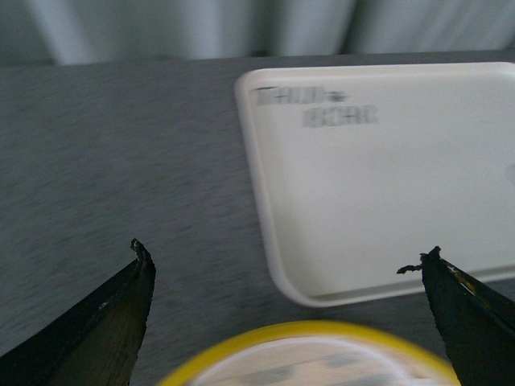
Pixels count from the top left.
the cream-white lettered tray at (x=339, y=207) approach depth from the gripper tips (centimeters): 15.8
end effector lateral offset to the cream-white lettered tray at (x=339, y=207) (centimeters; use signs: + is right): +6.2
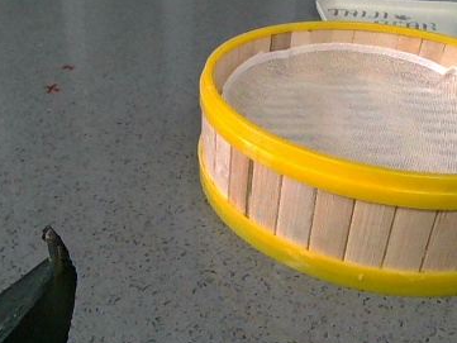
the round wooden steamer basket at (x=356, y=224) approach depth from the gripper tips (centimeters): 10.2
end effector lateral offset to the round wooden steamer basket at (x=356, y=224) (centimeters; count right as positive): +4.5
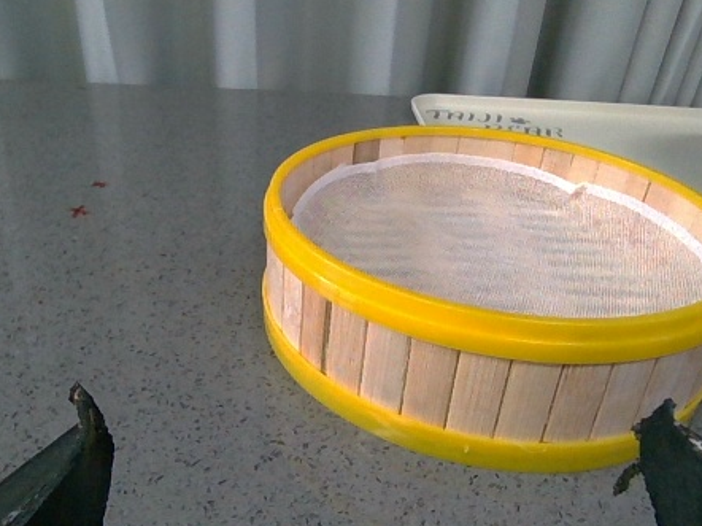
the round wooden steamer basket at (x=458, y=382) approach depth from the gripper tips (centimeters): 10.1
end effector lateral offset to the round wooden steamer basket at (x=458, y=382) (centimeters; count right as positive): +4.2
